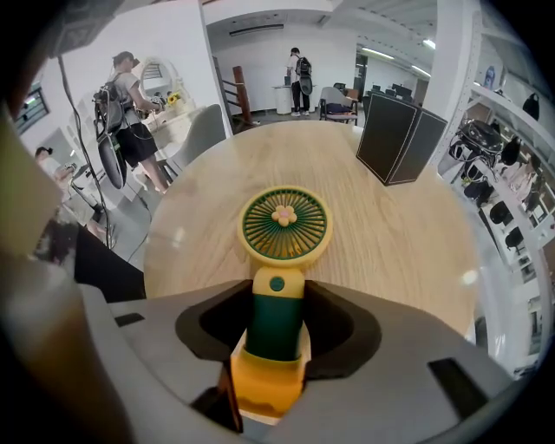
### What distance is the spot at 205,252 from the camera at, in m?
0.138

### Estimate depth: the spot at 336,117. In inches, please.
52.9

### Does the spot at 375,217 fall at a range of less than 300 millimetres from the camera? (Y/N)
Y

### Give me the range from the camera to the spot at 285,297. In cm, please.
8.3

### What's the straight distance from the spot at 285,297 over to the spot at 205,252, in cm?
10.6

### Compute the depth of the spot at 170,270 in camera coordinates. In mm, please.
127

